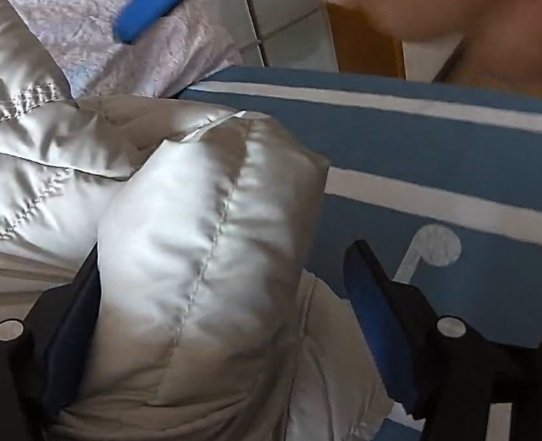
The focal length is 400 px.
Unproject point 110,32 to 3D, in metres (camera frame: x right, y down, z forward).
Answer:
(-0.208, -0.239, 0.448)

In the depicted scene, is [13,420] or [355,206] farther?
[355,206]

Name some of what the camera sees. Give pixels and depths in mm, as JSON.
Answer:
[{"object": "blue striped bed sheet", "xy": [463, 140], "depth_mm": 286}]

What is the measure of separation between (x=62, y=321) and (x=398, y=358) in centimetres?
7.3

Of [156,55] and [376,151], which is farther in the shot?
[156,55]

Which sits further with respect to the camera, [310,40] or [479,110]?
[310,40]

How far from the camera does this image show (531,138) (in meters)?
0.27

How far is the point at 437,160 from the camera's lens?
0.27 metres

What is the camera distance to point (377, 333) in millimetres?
95

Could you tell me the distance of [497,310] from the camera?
0.19 m

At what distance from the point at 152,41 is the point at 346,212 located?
398 mm

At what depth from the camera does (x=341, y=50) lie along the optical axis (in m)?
1.49

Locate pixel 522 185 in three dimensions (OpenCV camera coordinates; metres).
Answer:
(0.178, -0.016, 0.242)

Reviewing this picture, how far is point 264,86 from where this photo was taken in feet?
1.49

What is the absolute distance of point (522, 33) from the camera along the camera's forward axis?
0.176 feet

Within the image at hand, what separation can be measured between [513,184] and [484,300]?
99 millimetres

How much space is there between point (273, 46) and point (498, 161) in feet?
4.00

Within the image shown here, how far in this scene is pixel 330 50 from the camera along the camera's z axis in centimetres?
157.2
